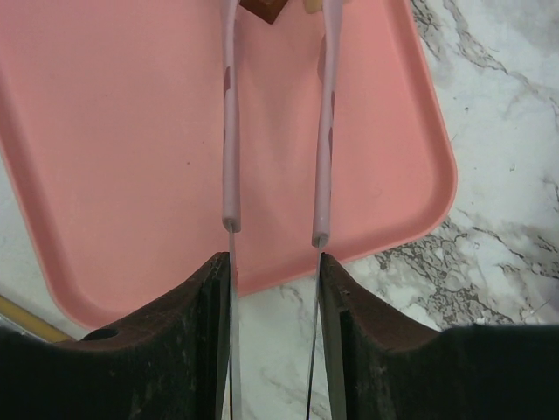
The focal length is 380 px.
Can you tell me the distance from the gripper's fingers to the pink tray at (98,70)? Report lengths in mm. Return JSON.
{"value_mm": 142}
